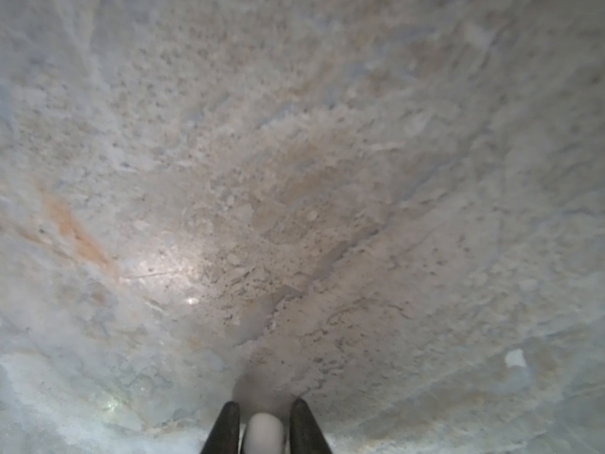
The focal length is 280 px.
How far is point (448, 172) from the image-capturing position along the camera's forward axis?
0.074 meters

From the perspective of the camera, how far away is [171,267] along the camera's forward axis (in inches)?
2.93

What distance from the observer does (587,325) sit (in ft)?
0.287

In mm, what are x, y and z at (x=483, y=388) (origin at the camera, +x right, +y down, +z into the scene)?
(55, 47, 92)

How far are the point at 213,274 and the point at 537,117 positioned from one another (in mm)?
82

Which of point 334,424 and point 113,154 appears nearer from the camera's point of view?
point 113,154

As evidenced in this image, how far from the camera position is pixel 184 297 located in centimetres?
7.7

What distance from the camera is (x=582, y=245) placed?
3.19 inches

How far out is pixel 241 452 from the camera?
0.265ft

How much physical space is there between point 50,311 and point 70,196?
0.037 meters

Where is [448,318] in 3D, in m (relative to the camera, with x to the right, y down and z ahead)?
(0.040, 0.025, 0.085)

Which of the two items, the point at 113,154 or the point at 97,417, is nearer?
the point at 113,154

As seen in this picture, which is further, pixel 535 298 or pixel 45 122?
pixel 535 298

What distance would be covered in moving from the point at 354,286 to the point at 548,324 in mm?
54

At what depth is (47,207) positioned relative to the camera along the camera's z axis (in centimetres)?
6.7

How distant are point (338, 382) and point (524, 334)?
5.3 centimetres

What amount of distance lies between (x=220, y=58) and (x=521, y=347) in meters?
0.107

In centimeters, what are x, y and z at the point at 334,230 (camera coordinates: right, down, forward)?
(0.7, 0.1, 7.5)

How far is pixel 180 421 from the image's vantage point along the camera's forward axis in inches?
3.53

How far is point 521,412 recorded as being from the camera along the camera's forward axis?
0.096m

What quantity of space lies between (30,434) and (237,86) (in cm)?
13.9
